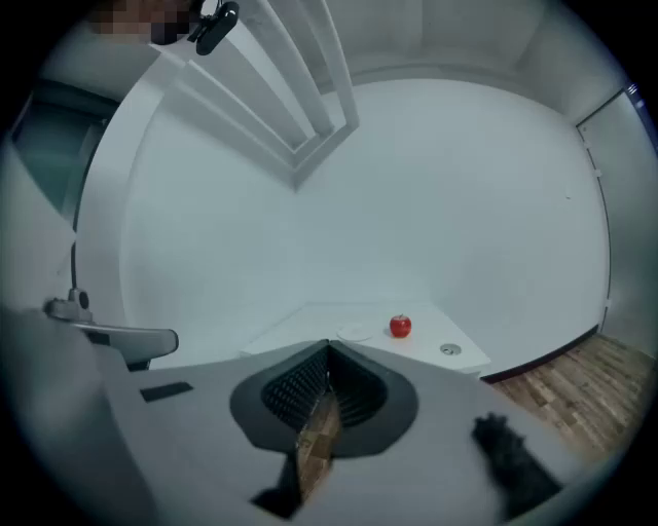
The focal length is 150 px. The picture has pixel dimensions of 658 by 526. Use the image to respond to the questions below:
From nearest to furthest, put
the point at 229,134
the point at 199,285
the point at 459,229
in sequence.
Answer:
1. the point at 199,285
2. the point at 229,134
3. the point at 459,229

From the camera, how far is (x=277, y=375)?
6.0 cm

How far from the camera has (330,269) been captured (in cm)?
100.4

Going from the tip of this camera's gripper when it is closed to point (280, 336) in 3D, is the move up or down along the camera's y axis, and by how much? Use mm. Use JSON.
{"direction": "down", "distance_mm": 271}

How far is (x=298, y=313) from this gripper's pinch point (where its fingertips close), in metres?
0.849

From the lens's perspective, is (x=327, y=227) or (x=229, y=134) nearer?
(x=229, y=134)

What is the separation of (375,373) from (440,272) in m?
0.959

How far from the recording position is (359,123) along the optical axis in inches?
34.47

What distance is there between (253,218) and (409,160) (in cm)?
96.5

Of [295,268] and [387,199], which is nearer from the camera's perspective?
[387,199]

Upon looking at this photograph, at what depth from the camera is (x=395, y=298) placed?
0.887 metres

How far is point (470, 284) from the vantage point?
734mm

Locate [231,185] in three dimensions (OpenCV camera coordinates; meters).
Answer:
(-0.416, -0.328, 0.555)

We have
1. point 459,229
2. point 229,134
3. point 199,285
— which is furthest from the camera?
point 459,229

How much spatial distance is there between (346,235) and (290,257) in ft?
1.236

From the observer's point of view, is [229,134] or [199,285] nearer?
[199,285]

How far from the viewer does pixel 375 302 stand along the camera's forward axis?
925mm

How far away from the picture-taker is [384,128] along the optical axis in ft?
2.721

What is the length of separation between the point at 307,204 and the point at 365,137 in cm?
62.1

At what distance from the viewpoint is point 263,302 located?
703 mm

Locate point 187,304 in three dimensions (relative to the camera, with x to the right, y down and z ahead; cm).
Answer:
(-44.0, 13.0, 37.2)

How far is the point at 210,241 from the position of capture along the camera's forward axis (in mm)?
470

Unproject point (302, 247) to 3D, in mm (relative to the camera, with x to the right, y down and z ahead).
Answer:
(-188, -107, 1054)

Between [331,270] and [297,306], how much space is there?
0.321 m

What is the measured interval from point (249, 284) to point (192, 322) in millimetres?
282

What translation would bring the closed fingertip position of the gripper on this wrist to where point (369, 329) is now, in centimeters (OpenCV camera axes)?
(17.4, 23.0, 51.0)

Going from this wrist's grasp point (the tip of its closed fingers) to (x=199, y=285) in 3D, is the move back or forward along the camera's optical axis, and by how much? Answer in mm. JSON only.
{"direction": "forward", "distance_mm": 316}
